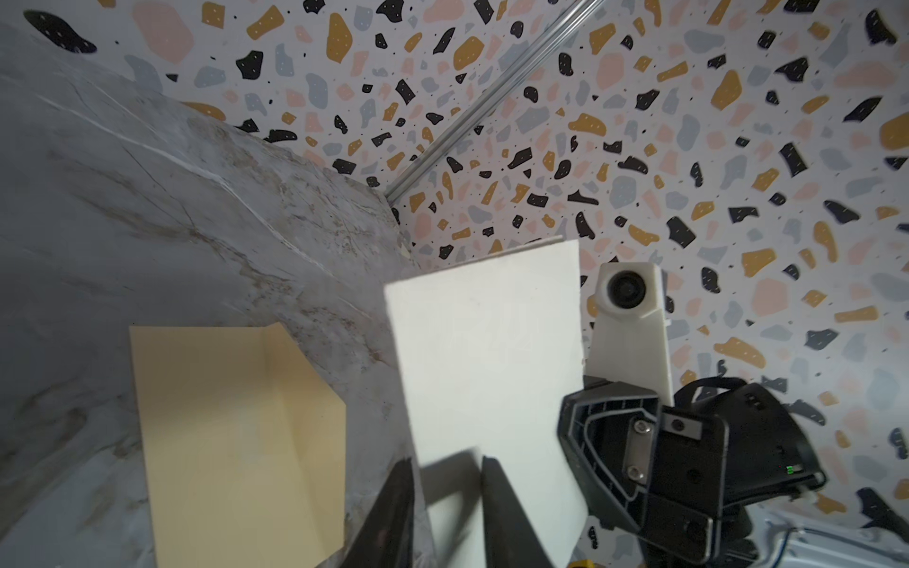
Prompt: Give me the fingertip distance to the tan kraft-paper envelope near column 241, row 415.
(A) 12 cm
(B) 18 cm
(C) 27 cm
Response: C

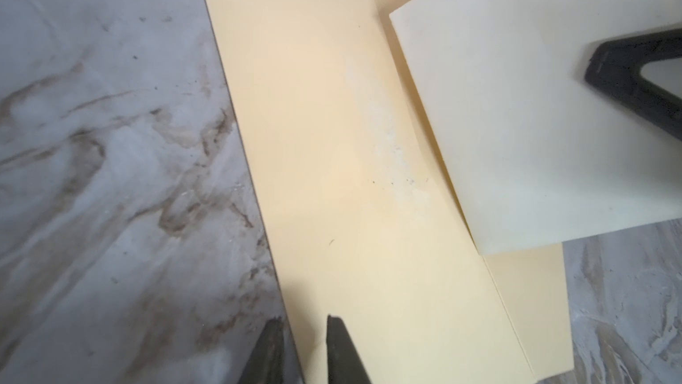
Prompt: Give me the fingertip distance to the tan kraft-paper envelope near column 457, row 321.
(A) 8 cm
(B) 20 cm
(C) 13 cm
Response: A

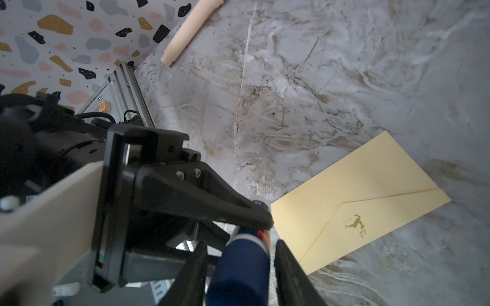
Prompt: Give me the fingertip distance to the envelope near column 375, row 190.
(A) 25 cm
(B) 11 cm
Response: A

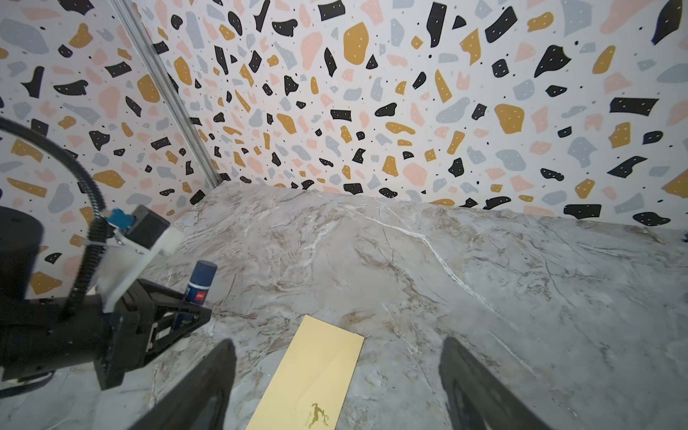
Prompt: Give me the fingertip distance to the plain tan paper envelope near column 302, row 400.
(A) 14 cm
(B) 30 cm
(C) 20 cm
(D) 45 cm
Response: B

